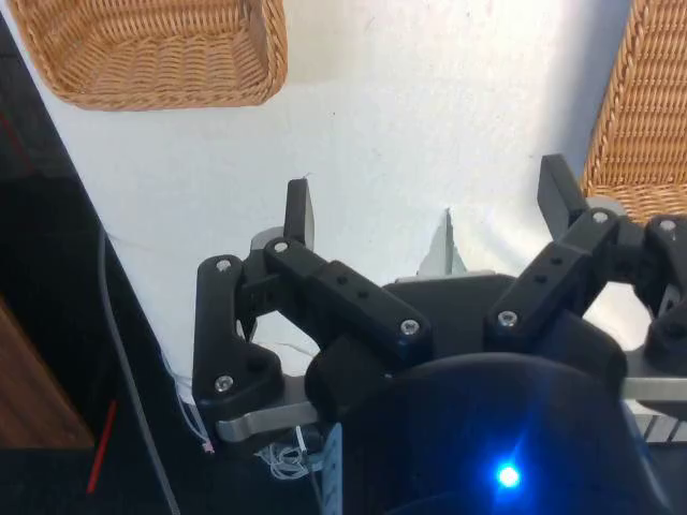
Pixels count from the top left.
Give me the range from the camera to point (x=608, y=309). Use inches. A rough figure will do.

32 inches

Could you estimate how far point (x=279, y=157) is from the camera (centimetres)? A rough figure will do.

65 centimetres

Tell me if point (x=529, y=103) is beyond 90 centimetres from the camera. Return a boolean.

false

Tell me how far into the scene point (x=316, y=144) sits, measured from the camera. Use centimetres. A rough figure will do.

64 centimetres

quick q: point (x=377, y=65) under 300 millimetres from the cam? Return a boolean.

false

